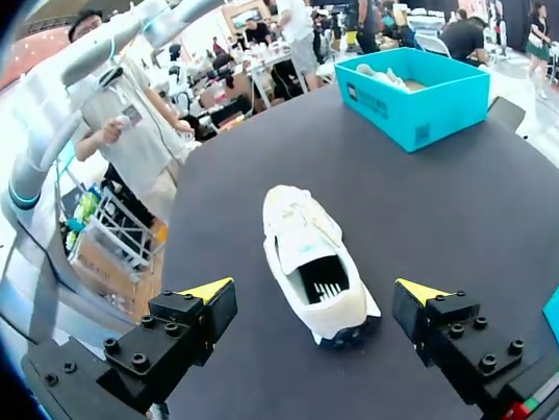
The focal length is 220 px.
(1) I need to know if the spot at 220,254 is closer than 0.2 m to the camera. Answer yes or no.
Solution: no
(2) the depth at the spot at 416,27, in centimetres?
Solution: 166.8 cm
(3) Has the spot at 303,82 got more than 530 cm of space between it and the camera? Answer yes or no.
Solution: no
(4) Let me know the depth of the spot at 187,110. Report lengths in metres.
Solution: 2.763 m
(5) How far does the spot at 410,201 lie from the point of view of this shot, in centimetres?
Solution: 33.2 cm
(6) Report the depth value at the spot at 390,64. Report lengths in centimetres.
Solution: 56.4 cm
